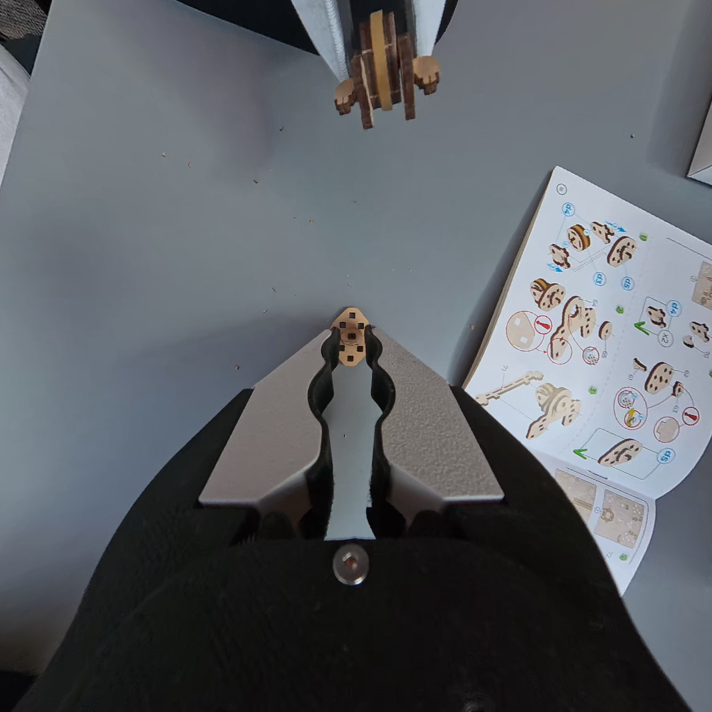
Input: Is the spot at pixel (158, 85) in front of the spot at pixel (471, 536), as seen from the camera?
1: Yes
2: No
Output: 2
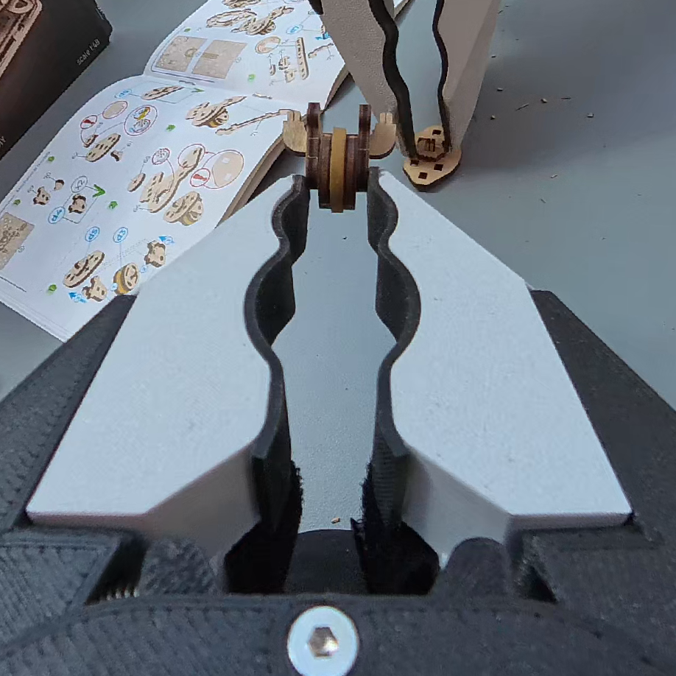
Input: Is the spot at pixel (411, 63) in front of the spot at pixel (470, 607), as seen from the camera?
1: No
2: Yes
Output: 1
